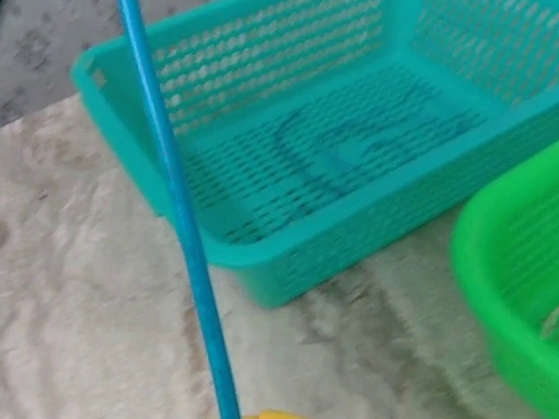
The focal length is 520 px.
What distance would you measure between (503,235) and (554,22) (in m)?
0.23

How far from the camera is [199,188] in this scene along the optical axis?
1.430 ft

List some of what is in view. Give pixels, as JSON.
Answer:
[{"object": "blue cable", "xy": [174, 175]}, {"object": "teal basket", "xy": [224, 235]}]

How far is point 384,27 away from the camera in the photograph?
53.5 centimetres

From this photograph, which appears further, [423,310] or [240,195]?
[240,195]

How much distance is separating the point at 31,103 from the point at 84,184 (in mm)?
218

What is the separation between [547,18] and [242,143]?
0.856ft

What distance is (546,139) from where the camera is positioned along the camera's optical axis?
392 millimetres

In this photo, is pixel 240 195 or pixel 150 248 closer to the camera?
pixel 150 248

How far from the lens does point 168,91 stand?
446 mm

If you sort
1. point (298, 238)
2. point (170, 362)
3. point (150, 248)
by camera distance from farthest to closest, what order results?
point (150, 248)
point (170, 362)
point (298, 238)

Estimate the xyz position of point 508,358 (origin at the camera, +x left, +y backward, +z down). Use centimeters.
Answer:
(-12.2, -27.7, 7.9)

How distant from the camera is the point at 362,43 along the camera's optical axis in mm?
531

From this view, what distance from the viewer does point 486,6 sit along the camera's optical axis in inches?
18.10

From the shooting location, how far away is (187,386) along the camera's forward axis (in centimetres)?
31.6

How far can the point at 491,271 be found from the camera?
0.875 ft

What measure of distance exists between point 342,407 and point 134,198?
0.25m

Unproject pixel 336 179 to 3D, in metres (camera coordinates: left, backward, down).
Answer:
(-0.046, -0.429, -0.024)
